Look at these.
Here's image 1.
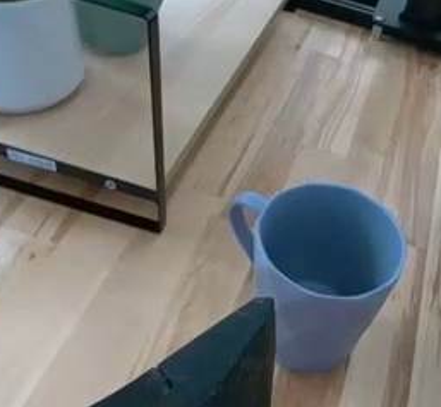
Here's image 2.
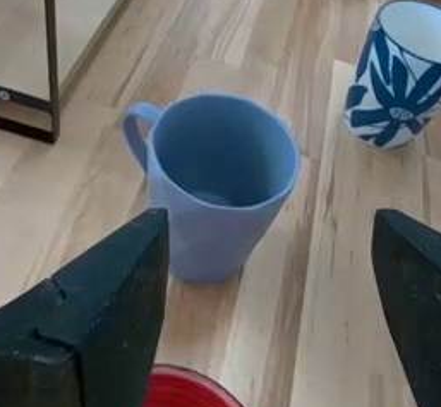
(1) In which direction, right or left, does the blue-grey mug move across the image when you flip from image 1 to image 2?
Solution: Left.
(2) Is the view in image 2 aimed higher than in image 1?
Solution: No.
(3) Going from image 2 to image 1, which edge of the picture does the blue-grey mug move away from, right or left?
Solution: Left.
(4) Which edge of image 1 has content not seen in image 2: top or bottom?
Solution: Top.
